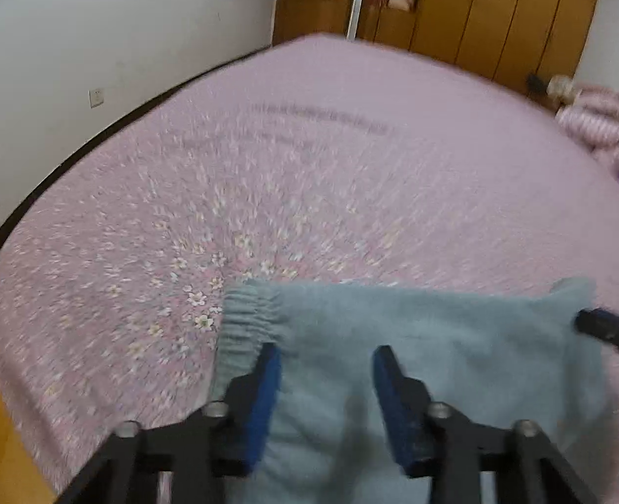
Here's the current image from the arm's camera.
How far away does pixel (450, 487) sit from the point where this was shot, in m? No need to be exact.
about 0.05 m
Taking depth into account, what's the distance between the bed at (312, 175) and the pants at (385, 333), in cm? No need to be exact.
about 18 cm
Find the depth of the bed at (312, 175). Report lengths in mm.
about 292 mm
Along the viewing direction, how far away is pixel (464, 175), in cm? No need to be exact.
about 34 cm
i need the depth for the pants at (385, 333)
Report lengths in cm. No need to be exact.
about 17 cm
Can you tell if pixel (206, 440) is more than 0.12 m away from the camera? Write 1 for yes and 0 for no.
0
